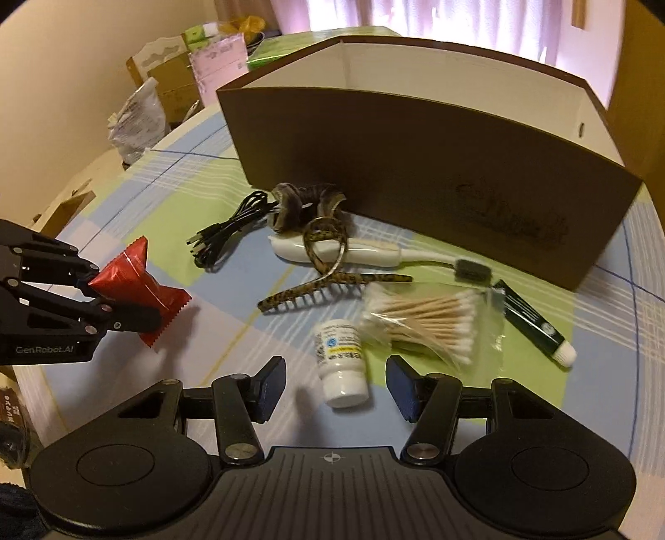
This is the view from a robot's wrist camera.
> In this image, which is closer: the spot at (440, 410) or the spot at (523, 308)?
spot at (440, 410)
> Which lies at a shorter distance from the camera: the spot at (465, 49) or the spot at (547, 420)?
spot at (547, 420)
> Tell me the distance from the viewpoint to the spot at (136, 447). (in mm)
50
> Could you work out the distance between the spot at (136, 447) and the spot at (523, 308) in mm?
225
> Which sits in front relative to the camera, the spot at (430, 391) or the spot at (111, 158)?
spot at (430, 391)
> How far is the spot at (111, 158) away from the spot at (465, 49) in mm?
1599
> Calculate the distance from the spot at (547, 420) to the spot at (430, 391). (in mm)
41
